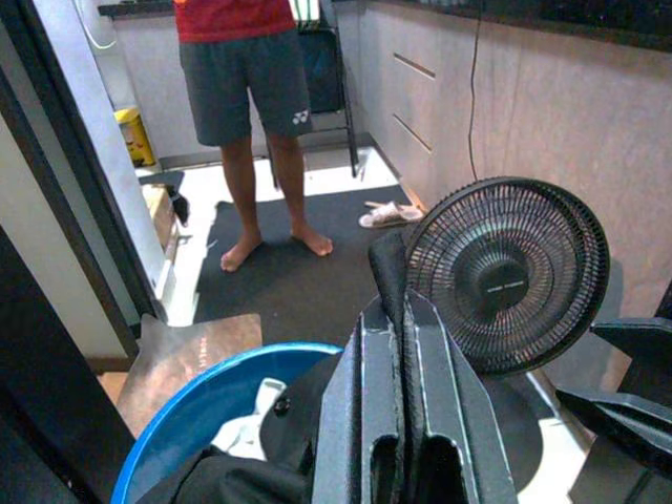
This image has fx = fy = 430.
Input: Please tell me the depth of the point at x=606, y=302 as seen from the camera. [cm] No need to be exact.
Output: Around 76 cm.
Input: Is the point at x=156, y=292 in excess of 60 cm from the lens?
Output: Yes.
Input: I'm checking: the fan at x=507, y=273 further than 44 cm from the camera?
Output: Yes.
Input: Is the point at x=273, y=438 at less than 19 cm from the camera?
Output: No.
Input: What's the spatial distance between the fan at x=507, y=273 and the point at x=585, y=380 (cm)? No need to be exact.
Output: Around 37 cm.
